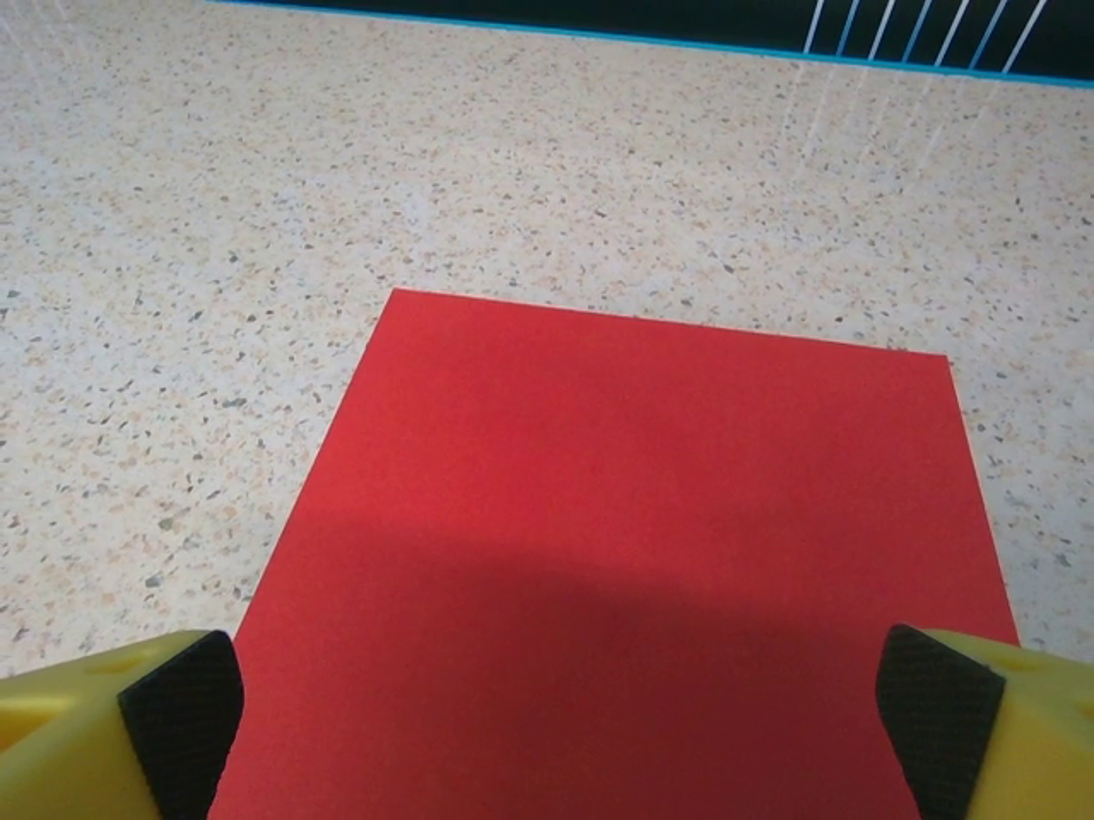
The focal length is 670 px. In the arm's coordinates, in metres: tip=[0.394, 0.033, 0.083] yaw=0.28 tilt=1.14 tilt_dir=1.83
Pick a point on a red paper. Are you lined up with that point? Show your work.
Red paper: at (599, 562)
Spot straight below the gripper: (551, 776)
Offset right in the image ~ 0.014 m
Offset up in the image ~ 0.052 m
Image right, in the arm's axes = (cos(yaw), sin(yaw)) = (cos(0.28), sin(0.28)) = (0.961, 0.276)
Image up, in the arm's axes = (-sin(yaw), cos(yaw)) = (-0.276, 0.961)
Move = offset right * image right + offset up * image up = 0.014 * (0.961, 0.276) + 0.052 * (-0.276, 0.961) = (-0.001, 0.054) m
New position = tip + move = (0.394, 0.033) + (-0.001, 0.054) = (0.393, 0.087) m
Distance to move = sqrt((-0.001)**2 + 0.054**2) = 0.054 m
Lined up (within 0.02 m)? 0.054 >= 0.02, so no
